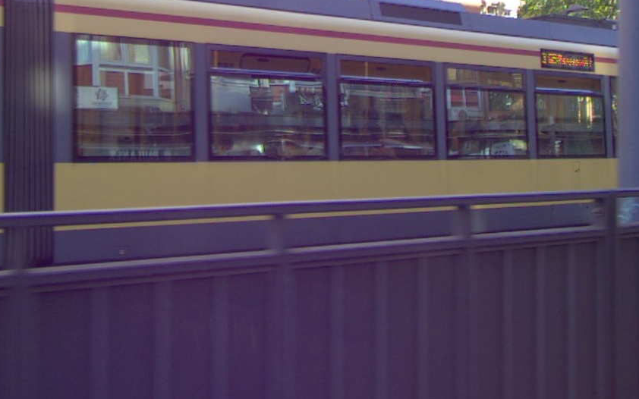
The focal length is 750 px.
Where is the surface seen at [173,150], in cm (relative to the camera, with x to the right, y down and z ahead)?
(-164, -52, 822)

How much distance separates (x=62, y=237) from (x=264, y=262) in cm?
274

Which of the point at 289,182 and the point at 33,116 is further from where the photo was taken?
the point at 289,182

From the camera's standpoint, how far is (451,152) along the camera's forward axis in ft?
34.3

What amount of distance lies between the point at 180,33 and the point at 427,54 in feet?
12.0

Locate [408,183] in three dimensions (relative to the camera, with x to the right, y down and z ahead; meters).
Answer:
(1.14, -0.20, 9.88)

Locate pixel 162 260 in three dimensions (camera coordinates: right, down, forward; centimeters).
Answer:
(-195, 73, 924)

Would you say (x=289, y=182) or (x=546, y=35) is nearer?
(x=289, y=182)

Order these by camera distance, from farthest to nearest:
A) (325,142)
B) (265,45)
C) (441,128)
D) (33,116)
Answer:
(441,128) > (325,142) > (265,45) > (33,116)

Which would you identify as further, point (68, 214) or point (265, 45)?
point (265, 45)

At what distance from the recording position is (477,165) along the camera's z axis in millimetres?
10621

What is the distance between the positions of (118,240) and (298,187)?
2.27 meters

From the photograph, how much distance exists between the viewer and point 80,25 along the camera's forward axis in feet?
24.0

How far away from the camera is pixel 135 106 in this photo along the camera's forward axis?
10447 millimetres

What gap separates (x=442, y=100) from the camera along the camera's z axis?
33.5 ft

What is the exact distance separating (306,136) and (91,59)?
3114mm

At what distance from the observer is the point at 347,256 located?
9869 mm

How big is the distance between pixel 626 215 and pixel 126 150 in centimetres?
550

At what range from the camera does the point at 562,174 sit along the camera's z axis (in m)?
11.7

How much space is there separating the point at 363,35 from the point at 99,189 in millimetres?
3914

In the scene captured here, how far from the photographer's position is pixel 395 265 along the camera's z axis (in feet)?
30.0

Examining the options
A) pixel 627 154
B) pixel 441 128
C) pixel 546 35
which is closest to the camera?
pixel 627 154

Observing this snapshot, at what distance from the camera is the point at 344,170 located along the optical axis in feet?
30.5
